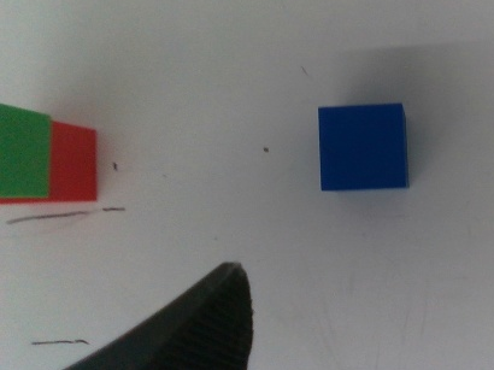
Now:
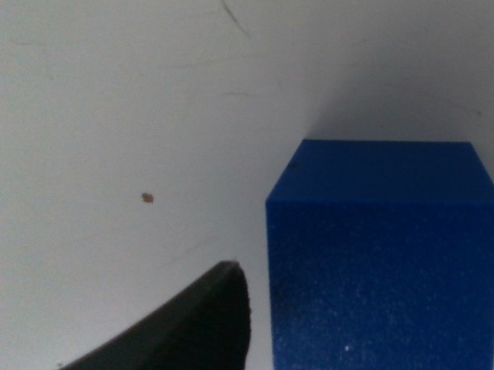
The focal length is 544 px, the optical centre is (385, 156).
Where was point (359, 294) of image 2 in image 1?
[366, 152]
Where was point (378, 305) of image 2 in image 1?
[374, 156]
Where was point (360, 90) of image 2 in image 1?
[369, 100]
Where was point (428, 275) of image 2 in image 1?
[392, 142]
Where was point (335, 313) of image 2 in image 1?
[357, 161]
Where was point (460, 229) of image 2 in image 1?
[404, 123]
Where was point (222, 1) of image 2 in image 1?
[311, 68]
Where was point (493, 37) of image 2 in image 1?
[424, 74]
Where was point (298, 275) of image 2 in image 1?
[342, 145]
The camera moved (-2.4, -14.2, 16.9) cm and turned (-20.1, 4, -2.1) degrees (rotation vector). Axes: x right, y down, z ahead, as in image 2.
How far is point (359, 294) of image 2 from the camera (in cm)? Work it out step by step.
Match in image 1: (366, 152)
Lens distortion: small
With the camera's turn undone = (366, 152) rotated by (20.1, -4, 2.1) degrees = (329, -50)
Parallax in y = -50 - 294 = -344 px
Pixels from centre = -50 - 156 = -206 px
Depth = (focal length * move down - pixels from centre * move ahead) / parallax = (544 * (-14.2) - (-206) * 16.9) / (-344) = (-7724.8 - (-3481.4)) / (-344) = -4243.4 / (-344) = 12.3 cm
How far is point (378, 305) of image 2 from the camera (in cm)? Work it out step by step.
Match in image 1: (374, 156)
Lens distortion: small
With the camera's turn undone = (374, 156) rotated by (20.1, -4, 2.1) degrees = (337, -45)
Parallax in y = -45 - 305 = -350 px
Pixels from centre = -45 - 156 = -201 px
Depth = (focal length * move down - pixels from centre * move ahead) / parallax = (544 * (-14.2) - (-201) * 16.9) / (-350) = (-7724.8 - (-3396.9)) / (-350) = -4327.9 / (-350) = 12.4 cm
